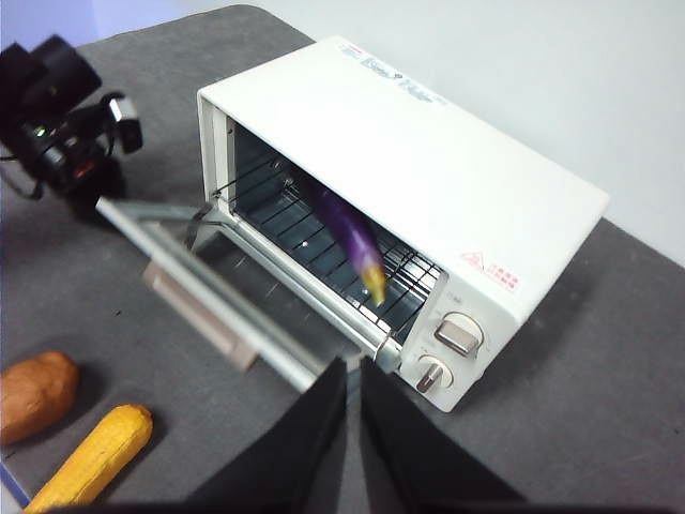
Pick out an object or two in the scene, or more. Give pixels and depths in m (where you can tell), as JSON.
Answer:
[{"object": "eggplant", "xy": [352, 237], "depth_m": 0.504}, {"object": "wire rack", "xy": [322, 229]}]

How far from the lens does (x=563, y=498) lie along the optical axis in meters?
0.48

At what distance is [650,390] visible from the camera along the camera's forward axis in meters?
0.57

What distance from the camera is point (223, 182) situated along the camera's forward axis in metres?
0.53

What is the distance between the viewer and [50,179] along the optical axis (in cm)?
49.2

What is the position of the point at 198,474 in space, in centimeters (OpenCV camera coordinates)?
(-13.6, 19.6, 43.2)

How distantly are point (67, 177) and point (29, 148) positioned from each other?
4.1 centimetres

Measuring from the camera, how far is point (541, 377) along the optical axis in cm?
55.8

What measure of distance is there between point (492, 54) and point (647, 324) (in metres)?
0.45

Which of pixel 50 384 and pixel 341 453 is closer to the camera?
pixel 341 453

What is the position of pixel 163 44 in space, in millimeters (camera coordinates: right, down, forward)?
(-331, -372, 855)

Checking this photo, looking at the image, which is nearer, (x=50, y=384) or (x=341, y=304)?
(x=50, y=384)

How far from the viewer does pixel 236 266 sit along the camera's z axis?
22.91 inches

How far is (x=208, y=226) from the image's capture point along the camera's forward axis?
613 mm

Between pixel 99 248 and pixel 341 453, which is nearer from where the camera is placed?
pixel 341 453

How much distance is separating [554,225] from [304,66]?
0.30 meters

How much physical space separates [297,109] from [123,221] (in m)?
0.19

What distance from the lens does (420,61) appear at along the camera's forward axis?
2.741ft
